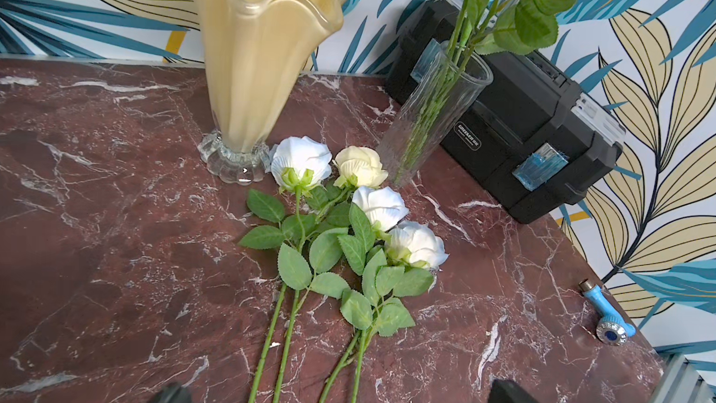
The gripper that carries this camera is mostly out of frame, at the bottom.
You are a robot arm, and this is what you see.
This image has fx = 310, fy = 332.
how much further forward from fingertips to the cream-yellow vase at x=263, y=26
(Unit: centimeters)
Approx. 21.2 cm.
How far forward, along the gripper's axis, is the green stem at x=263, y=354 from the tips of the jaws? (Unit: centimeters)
Still 15.6 cm.
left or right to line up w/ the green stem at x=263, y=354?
Left, no doubt.
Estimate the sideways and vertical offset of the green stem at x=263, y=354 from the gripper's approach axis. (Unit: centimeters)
You'd move 7.5 cm left and 16.6 cm down.
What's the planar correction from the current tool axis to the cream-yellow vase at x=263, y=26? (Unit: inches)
Go 2.3 in left and 3.9 in up.
